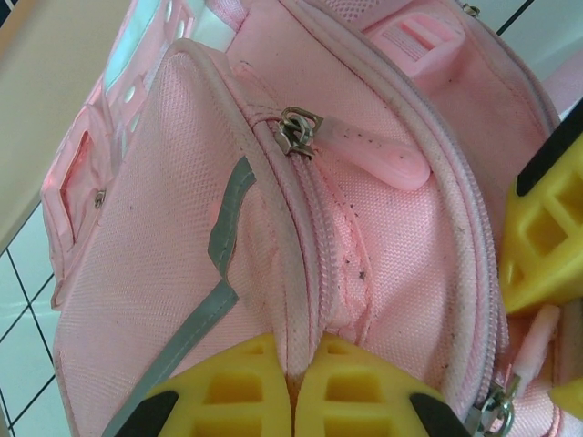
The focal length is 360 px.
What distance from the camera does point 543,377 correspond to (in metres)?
0.09

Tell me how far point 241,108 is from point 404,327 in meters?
0.07

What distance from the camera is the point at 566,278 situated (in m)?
0.09

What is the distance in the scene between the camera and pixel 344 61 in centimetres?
10.6

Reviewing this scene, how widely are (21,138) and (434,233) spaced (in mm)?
511

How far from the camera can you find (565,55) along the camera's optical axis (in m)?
0.24

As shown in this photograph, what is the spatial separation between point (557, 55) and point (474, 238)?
0.793 ft

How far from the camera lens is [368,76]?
0.10 meters

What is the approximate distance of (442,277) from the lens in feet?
0.28

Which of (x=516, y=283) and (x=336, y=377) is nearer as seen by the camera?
(x=336, y=377)

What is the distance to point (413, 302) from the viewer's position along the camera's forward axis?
0.09 meters

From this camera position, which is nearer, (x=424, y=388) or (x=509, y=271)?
(x=424, y=388)

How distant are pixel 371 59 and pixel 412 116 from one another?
0.075ft

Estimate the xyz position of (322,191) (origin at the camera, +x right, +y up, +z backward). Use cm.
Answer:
(0.8, 0.7, -9.1)

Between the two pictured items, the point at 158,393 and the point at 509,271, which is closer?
the point at 158,393

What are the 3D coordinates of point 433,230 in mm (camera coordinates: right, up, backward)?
(35, -2, -88)

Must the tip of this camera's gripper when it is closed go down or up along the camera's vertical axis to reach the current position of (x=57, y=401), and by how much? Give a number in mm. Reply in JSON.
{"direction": "down", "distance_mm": 168}

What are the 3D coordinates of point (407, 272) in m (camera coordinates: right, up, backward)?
(0.029, -0.013, -0.089)

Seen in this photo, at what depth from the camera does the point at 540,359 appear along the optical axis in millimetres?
89

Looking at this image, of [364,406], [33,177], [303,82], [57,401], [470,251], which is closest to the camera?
[364,406]

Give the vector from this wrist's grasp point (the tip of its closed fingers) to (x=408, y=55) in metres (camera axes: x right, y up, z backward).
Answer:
(0.050, 0.105, -0.060)

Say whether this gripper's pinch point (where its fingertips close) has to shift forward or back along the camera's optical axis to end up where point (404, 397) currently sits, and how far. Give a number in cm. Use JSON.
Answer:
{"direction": "back", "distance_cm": 3.1}

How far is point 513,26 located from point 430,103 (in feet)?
0.77

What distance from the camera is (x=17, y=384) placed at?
1.422 ft

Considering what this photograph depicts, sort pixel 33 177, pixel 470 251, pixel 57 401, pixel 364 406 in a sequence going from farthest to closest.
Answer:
pixel 33 177
pixel 57 401
pixel 470 251
pixel 364 406

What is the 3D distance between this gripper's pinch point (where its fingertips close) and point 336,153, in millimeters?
53

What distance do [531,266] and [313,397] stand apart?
0.219 ft
